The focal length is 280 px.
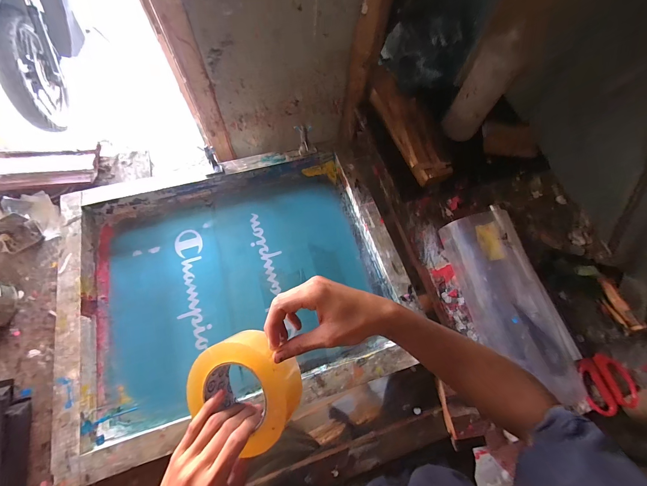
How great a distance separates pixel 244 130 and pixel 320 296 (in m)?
0.534

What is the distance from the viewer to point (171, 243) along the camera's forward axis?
54.4 centimetres

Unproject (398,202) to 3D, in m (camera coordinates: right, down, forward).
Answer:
(0.164, -0.088, 0.610)

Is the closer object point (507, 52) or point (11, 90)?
point (507, 52)

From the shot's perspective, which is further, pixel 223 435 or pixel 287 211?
pixel 287 211

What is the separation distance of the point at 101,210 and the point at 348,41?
0.588 metres

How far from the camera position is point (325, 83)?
2.049ft

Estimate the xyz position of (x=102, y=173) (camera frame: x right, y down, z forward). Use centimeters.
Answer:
(-46.9, -14.8, 59.5)

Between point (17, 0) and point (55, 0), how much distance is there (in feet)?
0.495

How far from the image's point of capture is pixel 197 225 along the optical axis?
0.566 meters

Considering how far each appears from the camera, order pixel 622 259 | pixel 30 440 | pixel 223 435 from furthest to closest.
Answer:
pixel 622 259 > pixel 30 440 > pixel 223 435

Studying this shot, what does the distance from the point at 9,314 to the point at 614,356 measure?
1.053m

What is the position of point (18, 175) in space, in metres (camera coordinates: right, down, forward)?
(-0.582, -0.129, 0.536)

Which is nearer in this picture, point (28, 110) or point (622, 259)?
point (622, 259)

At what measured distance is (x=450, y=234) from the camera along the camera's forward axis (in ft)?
1.753

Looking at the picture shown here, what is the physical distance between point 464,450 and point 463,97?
0.673m

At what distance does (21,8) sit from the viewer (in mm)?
1079

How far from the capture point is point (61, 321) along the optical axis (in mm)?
443

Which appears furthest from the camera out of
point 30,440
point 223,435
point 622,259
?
point 622,259

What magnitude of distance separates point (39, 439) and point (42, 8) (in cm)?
159.7

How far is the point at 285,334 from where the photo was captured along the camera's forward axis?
32.9cm

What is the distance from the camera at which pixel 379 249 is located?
52.0 centimetres

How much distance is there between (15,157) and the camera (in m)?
0.552
